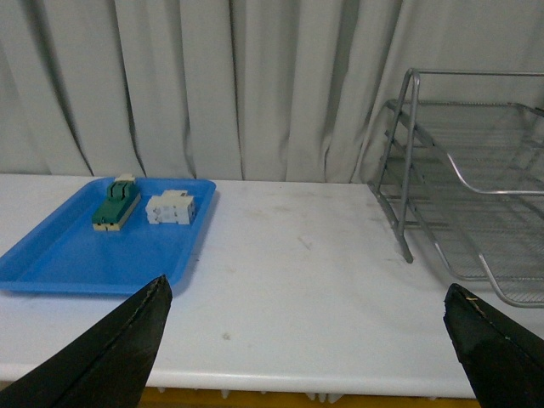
Checking: how far is the rack near (462, 184) from my camera right now, in inches? Answer in JSON. Answer: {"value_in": 16}
Where along the depth axis is the spot at pixel (331, 47), counting from the camera, in inches? Answer in JSON. Answer: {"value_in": 24}
Measure the green-and-cream switch near (114, 206) to the spot at pixel (167, 346), straight line. In inches, please. Answer in JSON. Answer: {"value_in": 12}
Find the depth of the green-and-cream switch near (114, 206). In inches, please. Answer in JSON. Answer: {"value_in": 24}
I want to know how far the spot at pixel (473, 66) is from the camera. In inches, please. Answer in JSON. Answer: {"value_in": 24}
Please identify which of the spot at pixel (167, 346) and the spot at pixel (483, 388) is nearest the camera. Answer in JSON. Answer: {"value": "spot at pixel (483, 388)"}
Compare the depth of the spot at pixel (307, 184) and the spot at pixel (130, 348); which is closer to the camera? Answer in JSON. Answer: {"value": "spot at pixel (130, 348)"}
Estimate how far the rack near (462, 184) lies from the spot at pixel (130, 348) in the physical scene. In inches, please. Answer in JSON. Answer: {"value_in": 17}
